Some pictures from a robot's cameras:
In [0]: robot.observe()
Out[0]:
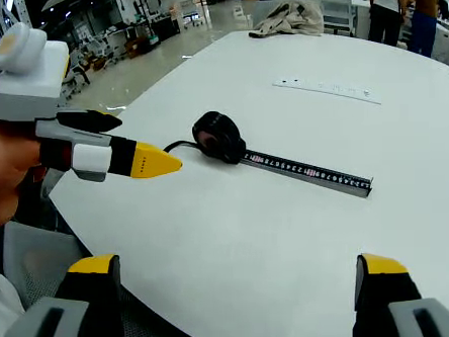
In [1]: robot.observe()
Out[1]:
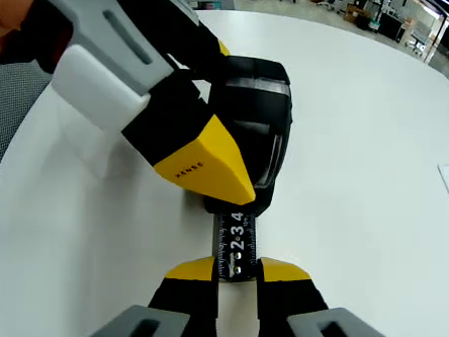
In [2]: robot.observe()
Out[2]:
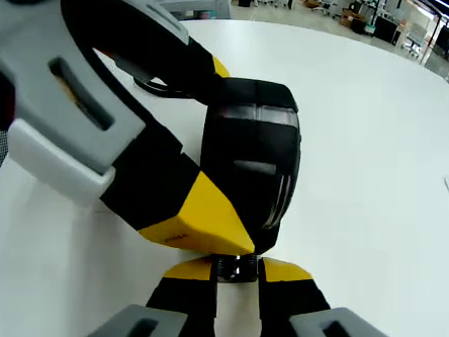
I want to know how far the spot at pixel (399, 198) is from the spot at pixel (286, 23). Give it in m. It's about 3.409 metres.
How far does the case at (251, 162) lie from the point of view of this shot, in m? Close to 0.085 metres.
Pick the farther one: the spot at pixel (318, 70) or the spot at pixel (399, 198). The farther one is the spot at pixel (318, 70).
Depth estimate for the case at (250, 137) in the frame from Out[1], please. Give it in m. 0.101 metres.
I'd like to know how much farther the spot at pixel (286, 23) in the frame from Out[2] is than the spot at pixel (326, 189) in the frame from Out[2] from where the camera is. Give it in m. My estimate is 2.457 metres.
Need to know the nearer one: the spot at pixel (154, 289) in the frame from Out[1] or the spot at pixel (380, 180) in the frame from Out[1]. The spot at pixel (154, 289) in the frame from Out[1], it seems.
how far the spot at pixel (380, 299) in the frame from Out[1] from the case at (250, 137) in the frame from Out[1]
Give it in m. About 0.160 metres, straight-line.
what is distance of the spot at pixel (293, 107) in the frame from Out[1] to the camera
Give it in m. 0.217 metres, roughly.
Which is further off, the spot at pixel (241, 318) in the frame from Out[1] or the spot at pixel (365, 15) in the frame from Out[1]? The spot at pixel (365, 15) in the frame from Out[1] is deeper.
